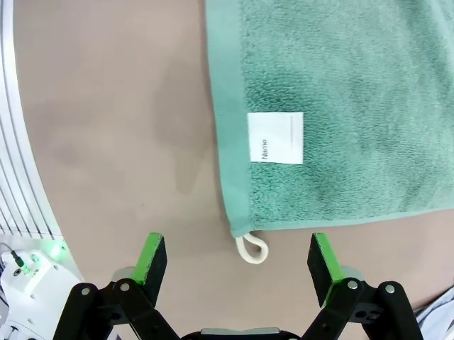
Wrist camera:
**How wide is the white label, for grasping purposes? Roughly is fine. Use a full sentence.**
Edge to edge, the white label spans 3 centimetres.

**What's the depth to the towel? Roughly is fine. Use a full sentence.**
The towel appears at a camera distance of 14 centimetres.

